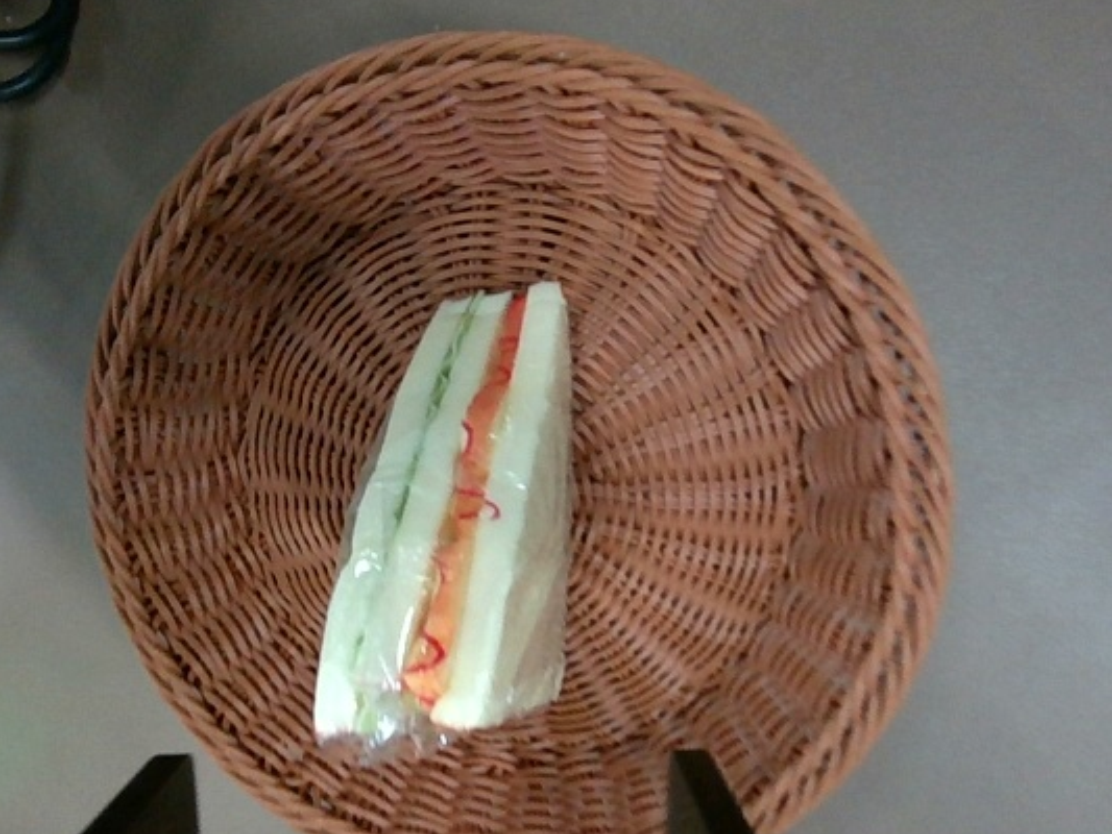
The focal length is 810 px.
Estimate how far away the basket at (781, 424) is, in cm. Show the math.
True size ≈ 29.0 cm
Edges: (129, 637), (905, 292)
Apparent size = sqrt((905 - 129)^2 + (637 - 292)^2) = 849 px
Distance = focal length * true size / apparent size = 810 * 29.0 / 849 = 27.7 cm
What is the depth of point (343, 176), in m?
0.27
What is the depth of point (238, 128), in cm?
25.1
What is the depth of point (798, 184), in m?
0.22
